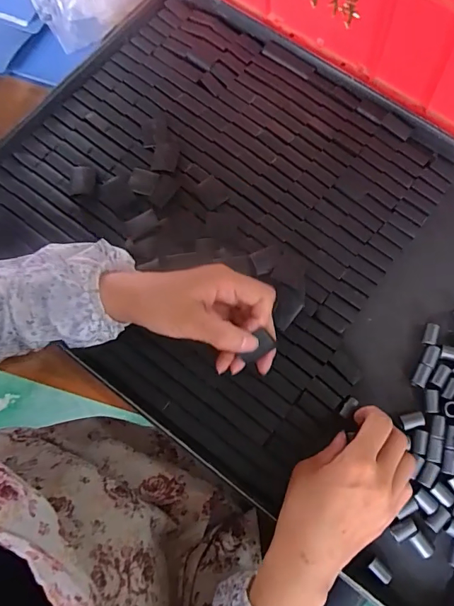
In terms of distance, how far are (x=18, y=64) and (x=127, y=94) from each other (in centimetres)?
12.9

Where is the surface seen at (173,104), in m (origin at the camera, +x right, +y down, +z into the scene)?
(-0.051, -0.210, 0.492)

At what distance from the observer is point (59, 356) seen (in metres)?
0.439

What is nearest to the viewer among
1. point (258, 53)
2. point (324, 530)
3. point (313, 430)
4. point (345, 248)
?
point (324, 530)

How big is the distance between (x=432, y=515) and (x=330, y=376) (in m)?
0.142

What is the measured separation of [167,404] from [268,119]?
0.308 metres

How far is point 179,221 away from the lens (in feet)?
1.459

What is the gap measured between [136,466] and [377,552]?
24.2 centimetres

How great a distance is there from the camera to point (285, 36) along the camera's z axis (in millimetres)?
504

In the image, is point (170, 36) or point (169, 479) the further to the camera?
point (170, 36)

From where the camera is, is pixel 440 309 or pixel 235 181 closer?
pixel 440 309

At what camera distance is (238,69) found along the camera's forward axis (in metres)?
0.497

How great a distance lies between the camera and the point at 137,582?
36.6 cm

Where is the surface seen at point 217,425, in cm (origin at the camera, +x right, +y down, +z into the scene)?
(-0.5, 10.9, 38.7)

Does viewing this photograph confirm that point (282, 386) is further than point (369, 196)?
No

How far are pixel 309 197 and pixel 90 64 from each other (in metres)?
0.288

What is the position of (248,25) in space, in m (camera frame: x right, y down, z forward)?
(0.030, -0.312, 0.513)

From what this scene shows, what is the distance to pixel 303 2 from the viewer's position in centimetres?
46.4

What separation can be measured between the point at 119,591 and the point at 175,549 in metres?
0.084

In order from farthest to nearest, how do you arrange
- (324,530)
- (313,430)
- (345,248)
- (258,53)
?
1. (258,53)
2. (345,248)
3. (313,430)
4. (324,530)

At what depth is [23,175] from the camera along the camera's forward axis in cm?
48.7

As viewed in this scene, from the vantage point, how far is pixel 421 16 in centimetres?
38.2

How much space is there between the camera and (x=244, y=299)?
344 mm
